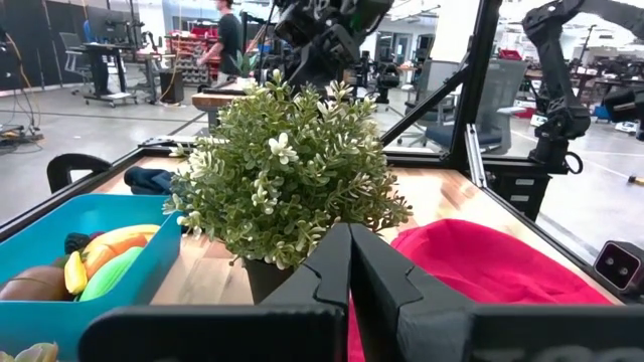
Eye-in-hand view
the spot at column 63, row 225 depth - 36.3 cm
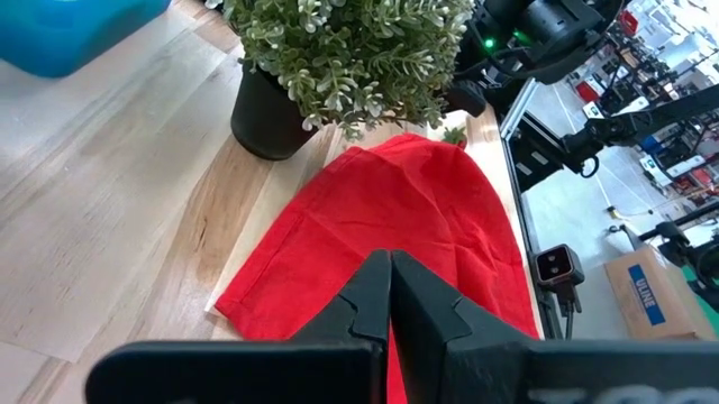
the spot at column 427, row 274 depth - 8.7 cm
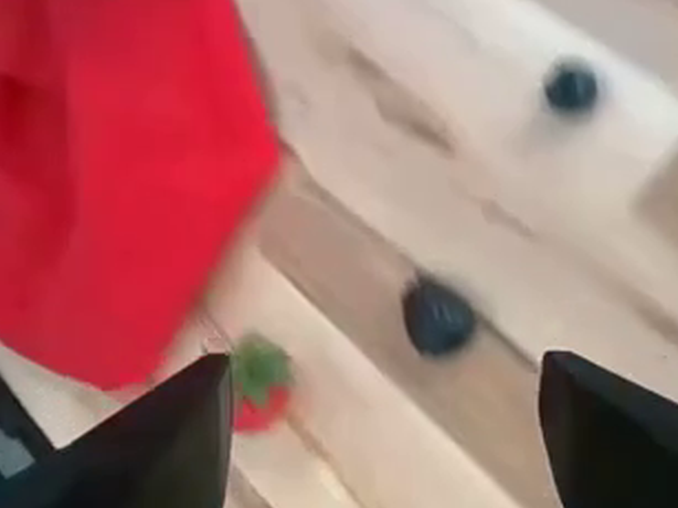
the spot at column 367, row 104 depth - 25.2 cm
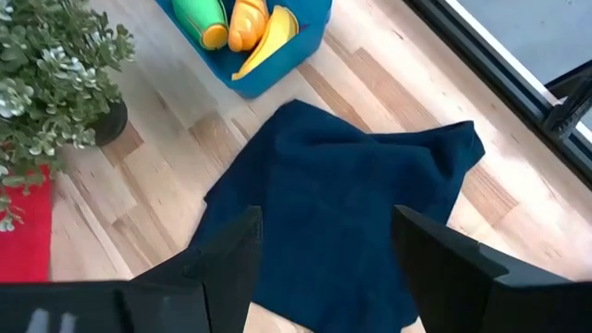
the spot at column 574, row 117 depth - 26.7 cm
